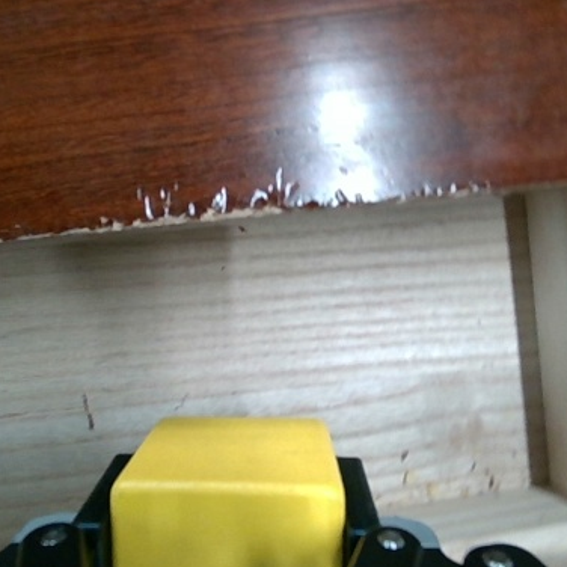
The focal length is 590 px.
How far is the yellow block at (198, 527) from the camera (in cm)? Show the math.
Physical size: about 4.8 cm
Edges: (113, 527), (343, 527)
Apparent size = 343 - 113 = 230 px
Distance from the camera = focal length * physical size / apparent size = 590 * 4.8 / 230 = 12.3 cm
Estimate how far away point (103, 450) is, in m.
0.236
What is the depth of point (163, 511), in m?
0.122
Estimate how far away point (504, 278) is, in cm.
25.4
